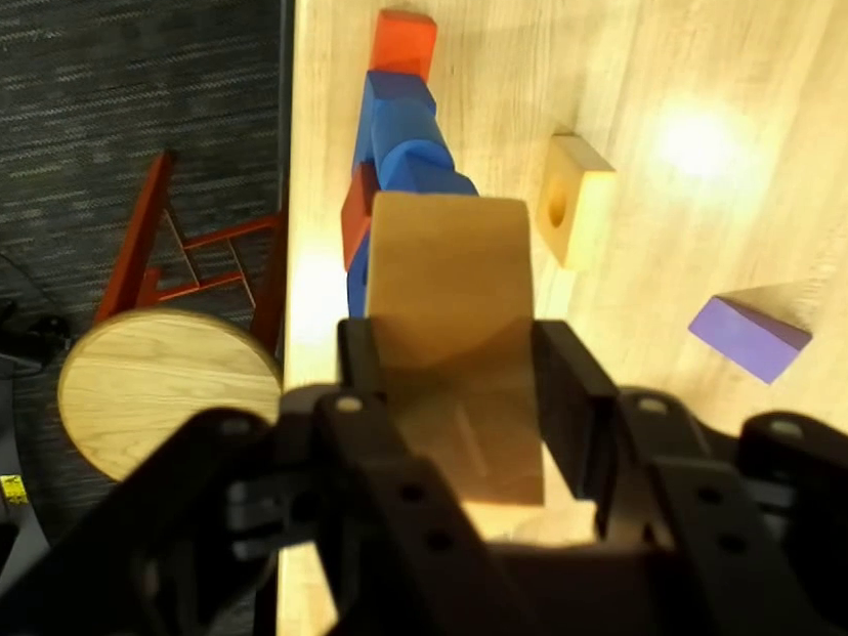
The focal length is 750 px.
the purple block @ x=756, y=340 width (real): 4.6 cm
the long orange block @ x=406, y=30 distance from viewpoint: 48.5 cm
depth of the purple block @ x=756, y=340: 61.3 cm
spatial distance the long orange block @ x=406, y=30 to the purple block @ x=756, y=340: 38.8 cm
